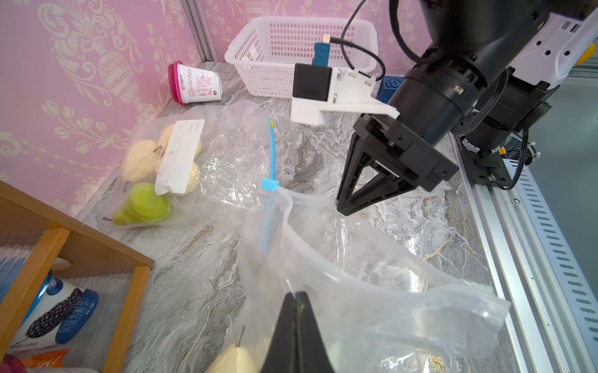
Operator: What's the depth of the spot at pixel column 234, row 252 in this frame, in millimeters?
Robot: 349 mm, roughly.
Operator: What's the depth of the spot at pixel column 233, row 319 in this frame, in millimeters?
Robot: 299 mm, roughly.
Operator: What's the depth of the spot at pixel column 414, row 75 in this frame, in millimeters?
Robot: 180 mm, roughly.
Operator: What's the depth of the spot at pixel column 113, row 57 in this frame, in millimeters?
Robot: 444 mm, roughly.
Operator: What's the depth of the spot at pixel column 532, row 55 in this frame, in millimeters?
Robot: 310 mm, roughly.
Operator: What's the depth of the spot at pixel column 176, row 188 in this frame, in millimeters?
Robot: 302 mm, roughly.
